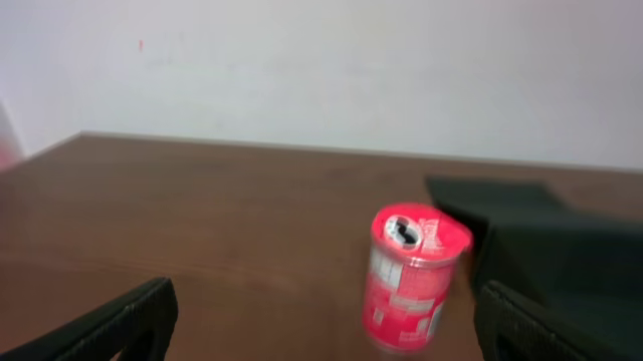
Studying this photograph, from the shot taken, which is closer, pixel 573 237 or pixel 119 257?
pixel 573 237

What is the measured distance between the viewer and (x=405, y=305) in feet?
0.805

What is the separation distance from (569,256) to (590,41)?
1.413ft

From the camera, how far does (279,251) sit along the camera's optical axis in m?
0.371

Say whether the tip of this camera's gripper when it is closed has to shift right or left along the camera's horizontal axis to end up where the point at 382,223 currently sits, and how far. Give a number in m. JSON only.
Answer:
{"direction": "right", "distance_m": 0.047}

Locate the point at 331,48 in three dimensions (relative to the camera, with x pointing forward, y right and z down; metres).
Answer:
(0.571, 0.013, -0.232)

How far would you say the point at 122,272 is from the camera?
1.092 feet

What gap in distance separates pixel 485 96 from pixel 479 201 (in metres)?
0.214

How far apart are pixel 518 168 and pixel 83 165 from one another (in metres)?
0.751

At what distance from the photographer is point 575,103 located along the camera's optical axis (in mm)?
572

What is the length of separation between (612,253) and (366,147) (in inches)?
15.88

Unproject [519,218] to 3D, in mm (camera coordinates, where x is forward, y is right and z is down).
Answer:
(308, 186, 35)

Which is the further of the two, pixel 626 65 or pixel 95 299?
pixel 626 65

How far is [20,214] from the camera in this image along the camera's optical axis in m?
0.414

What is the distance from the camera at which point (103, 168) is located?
52.8 centimetres

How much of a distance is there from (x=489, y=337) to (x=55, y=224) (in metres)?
0.487

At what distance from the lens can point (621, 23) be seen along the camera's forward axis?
521 mm

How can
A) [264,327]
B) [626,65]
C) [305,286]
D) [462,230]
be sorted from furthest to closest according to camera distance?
[626,65] > [305,286] > [264,327] > [462,230]

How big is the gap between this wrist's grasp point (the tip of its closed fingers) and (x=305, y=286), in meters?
0.243

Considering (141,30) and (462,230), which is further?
(141,30)

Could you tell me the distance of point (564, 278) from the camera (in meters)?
0.319

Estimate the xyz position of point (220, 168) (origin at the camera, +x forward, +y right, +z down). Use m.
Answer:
(0.543, -0.172, -0.020)

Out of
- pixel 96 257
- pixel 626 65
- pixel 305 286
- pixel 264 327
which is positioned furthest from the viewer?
pixel 626 65

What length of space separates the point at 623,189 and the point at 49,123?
3.591ft

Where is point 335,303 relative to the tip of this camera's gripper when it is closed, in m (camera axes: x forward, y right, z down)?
(0.214, 0.012, 0.083)

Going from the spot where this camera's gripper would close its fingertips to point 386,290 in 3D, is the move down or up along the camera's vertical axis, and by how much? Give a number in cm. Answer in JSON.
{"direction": "down", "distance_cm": 5.0}

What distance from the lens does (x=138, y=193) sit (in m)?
0.467
